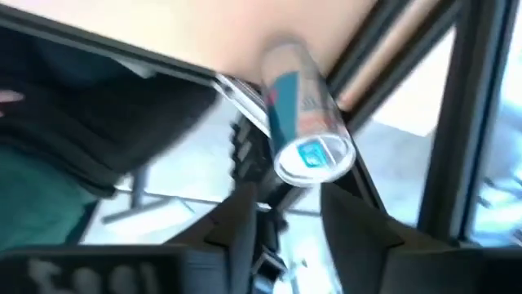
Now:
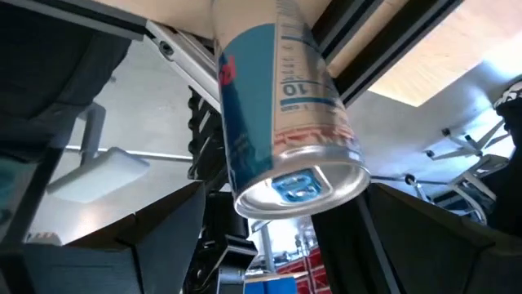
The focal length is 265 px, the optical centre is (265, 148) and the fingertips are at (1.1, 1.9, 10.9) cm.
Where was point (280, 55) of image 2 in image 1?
[301, 86]
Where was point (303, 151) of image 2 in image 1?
[312, 130]
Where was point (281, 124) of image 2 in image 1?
[301, 117]
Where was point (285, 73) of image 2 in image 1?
[304, 94]
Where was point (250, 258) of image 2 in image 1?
[279, 272]
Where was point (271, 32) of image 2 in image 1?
[297, 75]
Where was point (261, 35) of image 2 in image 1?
[291, 77]
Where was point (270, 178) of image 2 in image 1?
[295, 146]
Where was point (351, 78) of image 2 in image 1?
[359, 108]
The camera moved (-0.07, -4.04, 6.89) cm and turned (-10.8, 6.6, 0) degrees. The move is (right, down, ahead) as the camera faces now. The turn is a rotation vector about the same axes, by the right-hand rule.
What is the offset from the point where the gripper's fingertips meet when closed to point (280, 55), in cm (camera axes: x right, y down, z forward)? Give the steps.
Same point in image 1: (301, 86)
Lens distortion: small
With the camera's turn undone = (301, 86) rotated by (10.8, -6.6, 0) degrees = (271, 31)
Shift in y = 31 − 55 = -24 px
Pixels from centre = 31 − 148 = -117 px
Depth = (focal length × move down − pixels from centre × move ahead) ÷ shift = (265 × (-4.04) − (-117) × 6.89) ÷ (-24) = (-1070.6 − (-806.13)) ÷ (-24) = -264.47 ÷ (-24) = 11.0 cm
Right of the camera = (x − centre x) × depth ÷ focal length = (280 − 265) × 11.0 ÷ 265 = 0.6 cm
Down from the camera = (y − centre y) × depth ÷ focal length = (55 − 148) × 11.0 ÷ 265 = -3.9 cm
From the fingertips = (right, down, depth) − fingertips = (0.6, -3.9, 11.0) − (1.1, 1.9, 10.9) = (-0.5, -5.8, 0.1) cm
Would closing now pinch that exact spot? no
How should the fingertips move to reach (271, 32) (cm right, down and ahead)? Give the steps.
Same point in image 1: (297, 75)
Lens distortion: small
With the camera's turn undone = (297, 75) rotated by (10.8, -6.6, 0) degrees = (267, 18)
Shift in y = 18 − 32 = -14 px
Pixels from centre = 18 − 148 = -130 px
Depth = (focal length × move down − pixels from centre × move ahead) ÷ shift = (265 × (-4.04) − (-130) × 6.89) ÷ (-14) = (-1070.6 − (-895.7)) ÷ (-14) = -174.9 ÷ (-14) = 12.5 cm
Right of the camera = (x − centre x) × depth ÷ focal length = (271 − 265) × 12.5 ÷ 265 = 0.3 cm
Down from the camera = (y − centre y) × depth ÷ focal length = (32 − 148) × 12.5 ÷ 265 = -5.5 cm
From the fingertips = (right, down, depth) − fingertips = (0.3, -5.5, 12.5) − (1.1, 1.9, 10.9) = (-0.8, -7.4, 1.6) cm
Would closing now pinch that exact spot? no
